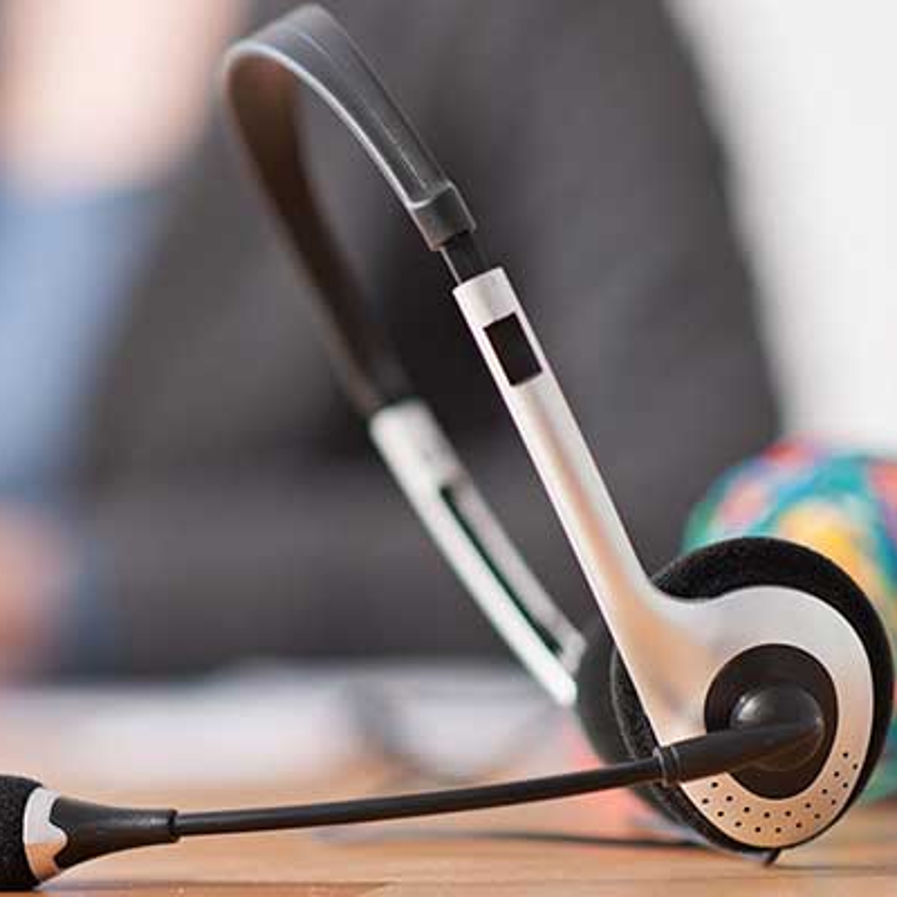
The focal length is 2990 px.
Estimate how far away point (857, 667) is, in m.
0.54
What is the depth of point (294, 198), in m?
0.65
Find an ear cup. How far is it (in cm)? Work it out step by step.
Position in the image: (714, 584)
Opposite edges: (597, 747), (846, 575)
Size in the image = sqrt((846 - 597)^2 + (747 - 575)^2) = 303 px
Actual size: about 5.5 cm
Distance from the camera = focal length * actual size / size in the image = 2990 * 5.5 / 303 = 54.3 cm
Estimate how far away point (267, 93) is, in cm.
63.0
